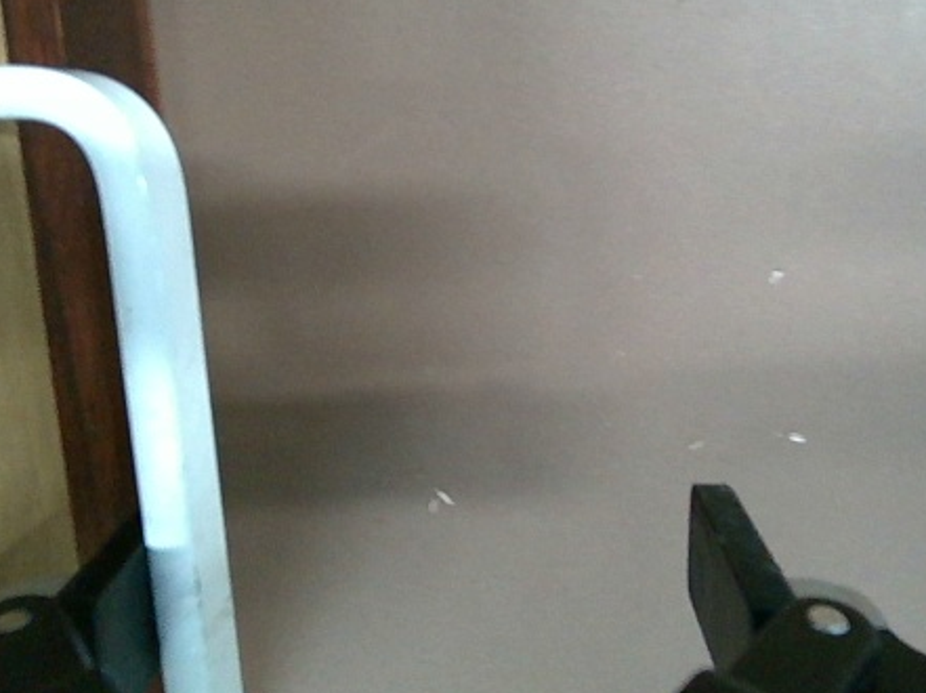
How far should the hand move laterally to line up with the white handle (cm)?
Left by 4.3 centimeters.
Report the white handle's offset above or below the gripper's aim line in the end effector's frame. Give it in cm.
Up by 7.8 centimeters.
